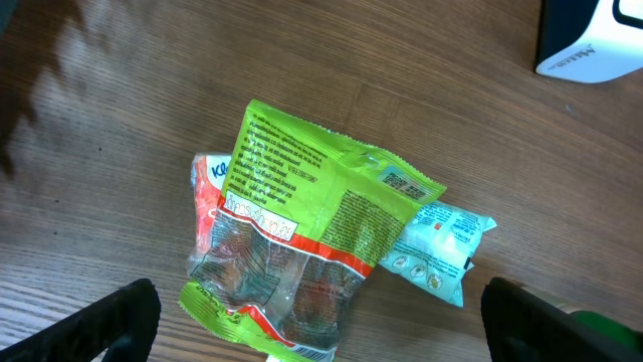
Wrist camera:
Relative to the camera, the surface at (357, 221) sits at a depth of 22.1 centimetres.
The picture puts the surface at (42, 342) at a depth of 6.0 centimetres.
The camera is separated from the surface at (423, 248) by 26.5 centimetres.
The estimated depth of the surface at (335, 258) from the camera is 21.9 centimetres.
The surface at (463, 154) appears at a camera distance of 29.6 centimetres.
The surface at (423, 248) and the surface at (357, 221) sit about 7.8 centimetres from each other.
From the camera's viewpoint, the closer of the surface at (209, 79) and the surface at (425, 112) is the surface at (209, 79).
